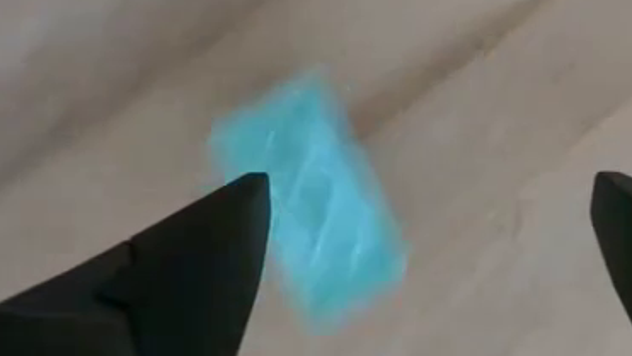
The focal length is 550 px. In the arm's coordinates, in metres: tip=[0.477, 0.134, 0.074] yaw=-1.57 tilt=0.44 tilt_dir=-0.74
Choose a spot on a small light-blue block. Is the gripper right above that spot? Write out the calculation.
Small light-blue block: at (310, 213)
Spot straight below the gripper: (357, 158)
Gap right in the image ~ -0.014 m
Gap up in the image ~ -0.016 m
Image right, in the arm's axes = (cos(yaw), sin(yaw)) = (cos(-1.57), sin(-1.57)) = (0.001, -1.000)
Image up, in the arm's axes = (-sin(yaw), cos(yaw)) = (1.000, 0.001)
Move = gap right * image right + gap up * image up = -0.014 * (0.001, -1.000) + (-0.016) * (1.000, 0.001) = (-0.016, 0.014) m
New position = tip + move = (0.477, 0.134) + (-0.016, 0.014) = (0.461, 0.148) m
Distance to move = sqrt((-0.016)**2 + 0.014**2) = 0.021 m
Lined up (within 0.02 m)? 0.021 >= 0.02, so no
